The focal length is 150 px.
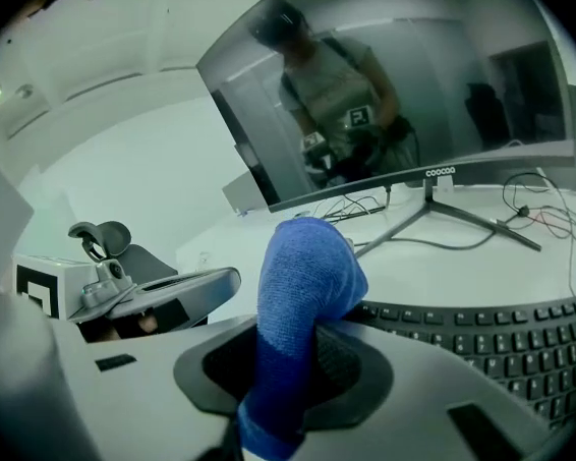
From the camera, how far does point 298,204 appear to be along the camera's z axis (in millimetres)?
290

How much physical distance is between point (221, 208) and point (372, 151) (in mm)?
1988

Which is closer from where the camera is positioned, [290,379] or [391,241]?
[290,379]

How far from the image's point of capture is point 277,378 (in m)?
0.067

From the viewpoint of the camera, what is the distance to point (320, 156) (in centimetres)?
22.7

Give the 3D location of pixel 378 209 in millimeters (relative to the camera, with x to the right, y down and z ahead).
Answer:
(225, -55, 356)

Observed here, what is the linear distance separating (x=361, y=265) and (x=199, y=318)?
0.747 ft

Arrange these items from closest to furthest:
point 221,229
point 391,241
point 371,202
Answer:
point 391,241, point 371,202, point 221,229

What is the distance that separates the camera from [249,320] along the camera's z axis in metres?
0.084

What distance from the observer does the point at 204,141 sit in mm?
1739

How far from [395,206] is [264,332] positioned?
40.2cm

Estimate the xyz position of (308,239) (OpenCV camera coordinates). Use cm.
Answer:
(1.3, 0.6, 9.8)

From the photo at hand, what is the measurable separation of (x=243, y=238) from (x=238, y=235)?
0.282 ft

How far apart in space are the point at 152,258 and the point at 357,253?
78.5 centimetres

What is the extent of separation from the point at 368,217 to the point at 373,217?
0.044 ft

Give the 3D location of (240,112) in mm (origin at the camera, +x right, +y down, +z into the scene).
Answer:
(-82, -212, 232)

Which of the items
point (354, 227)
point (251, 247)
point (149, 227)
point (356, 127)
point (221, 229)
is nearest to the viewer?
point (356, 127)

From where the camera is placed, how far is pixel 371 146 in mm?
185

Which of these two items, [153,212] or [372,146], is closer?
[372,146]

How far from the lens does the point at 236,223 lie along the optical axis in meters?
0.953

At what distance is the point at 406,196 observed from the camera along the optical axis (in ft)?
1.142

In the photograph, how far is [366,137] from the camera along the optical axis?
0.183 m

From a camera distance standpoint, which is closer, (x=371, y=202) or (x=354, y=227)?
(x=354, y=227)
